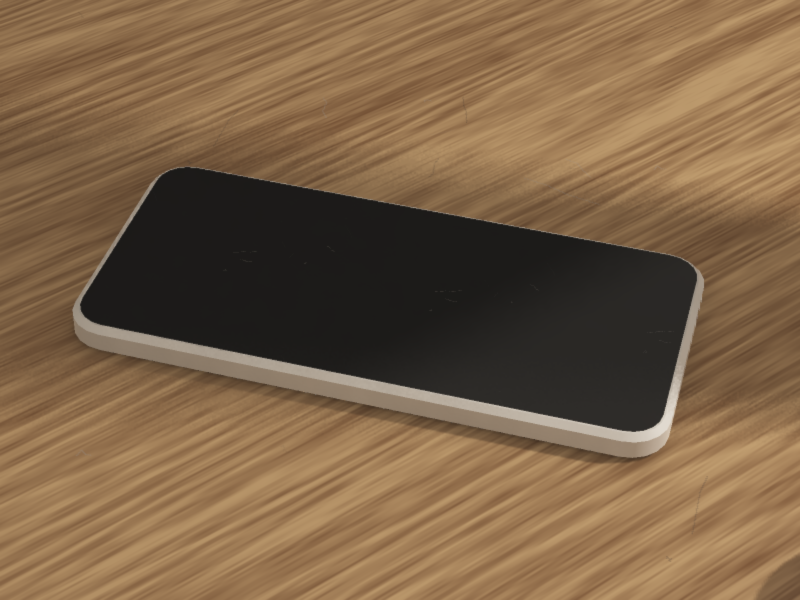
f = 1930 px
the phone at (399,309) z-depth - 48.5 cm.
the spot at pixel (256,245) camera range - 50.4 cm.
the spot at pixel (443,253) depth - 50.3 cm.
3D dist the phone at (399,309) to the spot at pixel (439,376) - 2.7 cm.
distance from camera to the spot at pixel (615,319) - 48.4 cm.
